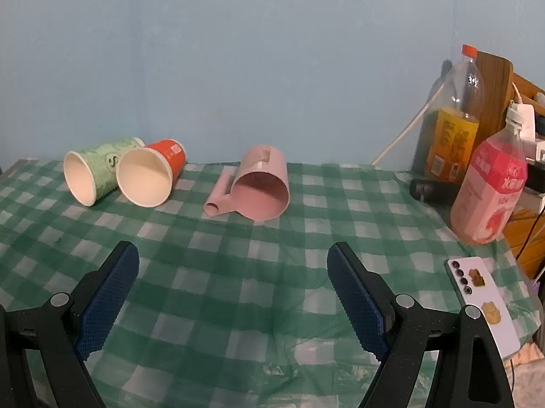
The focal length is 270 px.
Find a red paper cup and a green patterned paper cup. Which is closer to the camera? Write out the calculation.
Red paper cup: pixel (153, 171), depth ≈ 41.3 cm
Green patterned paper cup: pixel (94, 170), depth ≈ 33.8 cm
Comparison: 33.8 < 41.3
Closer: green patterned paper cup
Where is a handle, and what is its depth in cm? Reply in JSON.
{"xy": [220, 191], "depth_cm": 37.7}
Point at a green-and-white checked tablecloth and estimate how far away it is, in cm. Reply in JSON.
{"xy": [227, 285], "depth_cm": 25.8}
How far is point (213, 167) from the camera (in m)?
0.476
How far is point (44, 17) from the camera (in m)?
0.355
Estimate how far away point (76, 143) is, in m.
0.487
